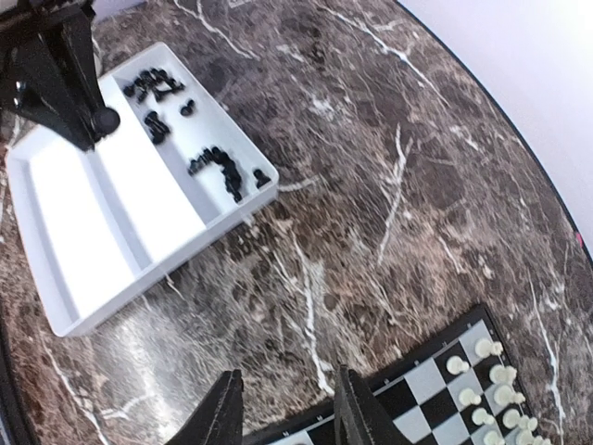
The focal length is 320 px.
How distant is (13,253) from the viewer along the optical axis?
0.961 feet

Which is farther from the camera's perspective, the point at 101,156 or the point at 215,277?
the point at 101,156

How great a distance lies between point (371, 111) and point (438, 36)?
24.7 centimetres

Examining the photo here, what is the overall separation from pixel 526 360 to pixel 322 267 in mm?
253

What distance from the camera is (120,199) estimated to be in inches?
12.33

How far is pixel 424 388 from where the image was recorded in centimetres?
23.8

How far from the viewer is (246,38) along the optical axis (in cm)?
39.8

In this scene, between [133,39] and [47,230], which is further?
[133,39]

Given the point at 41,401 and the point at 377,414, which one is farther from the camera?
the point at 41,401

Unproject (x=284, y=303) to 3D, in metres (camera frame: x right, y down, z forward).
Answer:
(-0.003, 0.073, 0.281)

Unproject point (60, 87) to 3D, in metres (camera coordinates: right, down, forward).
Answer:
(-0.130, -0.077, 0.138)

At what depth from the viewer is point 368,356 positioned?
0.265m

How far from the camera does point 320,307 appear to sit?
28.0 cm

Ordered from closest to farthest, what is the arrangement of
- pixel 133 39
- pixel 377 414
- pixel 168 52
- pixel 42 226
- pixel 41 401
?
pixel 377 414 → pixel 41 401 → pixel 42 226 → pixel 168 52 → pixel 133 39

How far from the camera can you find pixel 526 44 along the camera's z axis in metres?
0.289

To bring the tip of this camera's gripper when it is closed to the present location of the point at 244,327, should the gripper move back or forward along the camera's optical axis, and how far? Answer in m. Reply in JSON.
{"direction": "forward", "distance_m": 0.180}

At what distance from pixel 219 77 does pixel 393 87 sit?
0.223 metres

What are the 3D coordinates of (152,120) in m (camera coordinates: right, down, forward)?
(-0.158, -0.119, 0.335)

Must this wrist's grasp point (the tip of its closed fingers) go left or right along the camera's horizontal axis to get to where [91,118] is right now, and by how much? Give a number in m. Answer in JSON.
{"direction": "left", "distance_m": 0.120}

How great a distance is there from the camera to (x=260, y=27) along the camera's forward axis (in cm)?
40.7

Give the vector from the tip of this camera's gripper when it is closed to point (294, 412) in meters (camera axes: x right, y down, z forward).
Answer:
(0.005, 0.115, 0.155)

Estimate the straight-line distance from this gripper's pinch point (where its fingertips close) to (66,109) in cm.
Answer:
18.2

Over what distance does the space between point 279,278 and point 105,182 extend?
0.740 feet

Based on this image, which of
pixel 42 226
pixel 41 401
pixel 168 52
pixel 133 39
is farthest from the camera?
pixel 133 39

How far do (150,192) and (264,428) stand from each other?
260mm

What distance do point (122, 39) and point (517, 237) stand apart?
0.631 meters

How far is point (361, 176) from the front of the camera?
0.323 metres
